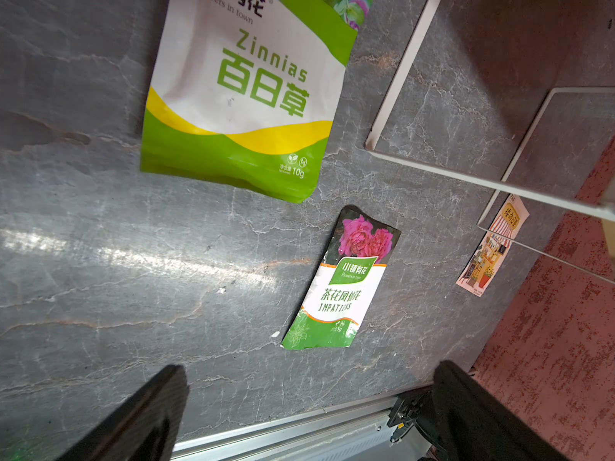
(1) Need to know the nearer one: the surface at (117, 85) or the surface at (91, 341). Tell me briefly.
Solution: I'd say the surface at (117, 85).
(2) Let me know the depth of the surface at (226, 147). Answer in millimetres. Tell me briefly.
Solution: Roughly 160 millimetres.
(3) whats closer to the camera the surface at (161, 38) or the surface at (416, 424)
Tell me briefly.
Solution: Going with the surface at (161, 38).
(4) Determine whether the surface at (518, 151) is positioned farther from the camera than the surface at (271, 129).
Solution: Yes
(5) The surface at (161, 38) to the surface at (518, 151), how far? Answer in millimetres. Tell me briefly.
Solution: Roughly 459 millimetres.
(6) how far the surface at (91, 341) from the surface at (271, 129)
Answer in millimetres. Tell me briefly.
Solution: They're about 173 millimetres apart.
